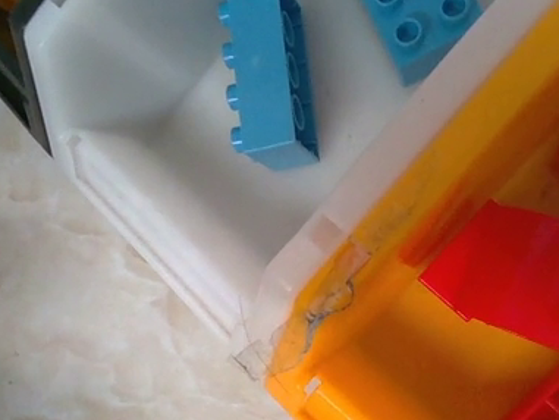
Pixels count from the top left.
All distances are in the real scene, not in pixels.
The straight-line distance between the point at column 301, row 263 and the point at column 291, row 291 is 0.3 inches.
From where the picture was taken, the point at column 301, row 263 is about 5.5 inches away.
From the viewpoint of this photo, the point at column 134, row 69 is 8.1 inches away.
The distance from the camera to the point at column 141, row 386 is 9.4 inches.
